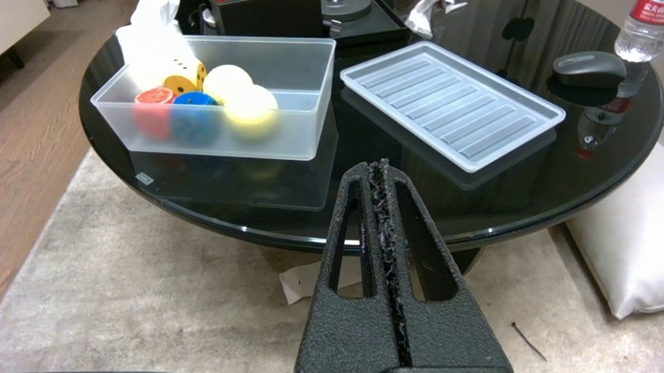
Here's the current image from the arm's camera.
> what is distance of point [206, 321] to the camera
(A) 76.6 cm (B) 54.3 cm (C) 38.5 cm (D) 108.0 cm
A
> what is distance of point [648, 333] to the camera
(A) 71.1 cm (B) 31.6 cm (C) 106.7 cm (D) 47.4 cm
A
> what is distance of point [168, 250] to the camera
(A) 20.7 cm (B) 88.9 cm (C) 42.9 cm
B
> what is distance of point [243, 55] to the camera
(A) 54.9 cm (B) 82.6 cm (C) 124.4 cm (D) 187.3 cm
A
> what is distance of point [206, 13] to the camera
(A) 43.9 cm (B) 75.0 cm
B
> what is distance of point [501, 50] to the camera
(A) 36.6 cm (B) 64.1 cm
B
